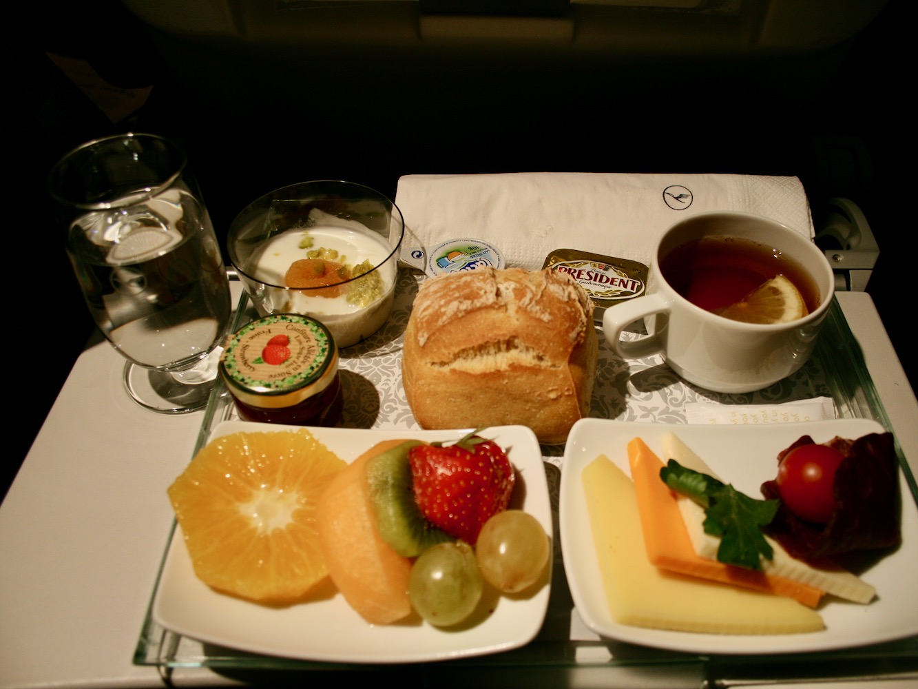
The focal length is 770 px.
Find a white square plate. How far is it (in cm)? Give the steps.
Location: (335, 614)
Edge pixels: (158, 623), (551, 533)
Apparent span = √((551 − 158)² + (623 − 533)²) = 403 px
Actual span ≈ 13.5 cm
Depth = focal length × actual span ÷ apparent span = 770 × 13.5 ÷ 403 = 25.8 cm
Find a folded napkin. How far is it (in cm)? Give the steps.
Location: (584, 210)
Edge pixels: (404, 213), (807, 204)
Apparent span = √((807 − 404)² + (213 − 204)²) = 403 px
Actual span ≈ 21.5 cm
Depth = focal length × actual span ÷ apparent span = 770 × 21.5 ÷ 403 = 41.1 cm
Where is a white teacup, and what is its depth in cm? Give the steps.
Location: (714, 333)
Edge pixels: (607, 341), (834, 285)
Apparent span = √((834 − 607)² + (341 − 285)²) = 234 px
Actual span ≈ 9.7 cm
Depth = focal length × actual span ÷ apparent span = 770 × 9.7 ÷ 234 = 31.9 cm
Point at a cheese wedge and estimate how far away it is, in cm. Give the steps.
Location: (671, 588)
Edge pixels: (589, 519), (812, 631)
Apparent span = √((812 − 589)² + (631 − 519)²) = 250 px
Actual span ≈ 8.5 cm
Depth = focal length × actual span ÷ apparent span = 770 × 8.5 ÷ 250 = 26.2 cm
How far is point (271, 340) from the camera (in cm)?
30.6
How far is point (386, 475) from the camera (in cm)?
26.7
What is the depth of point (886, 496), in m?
0.28
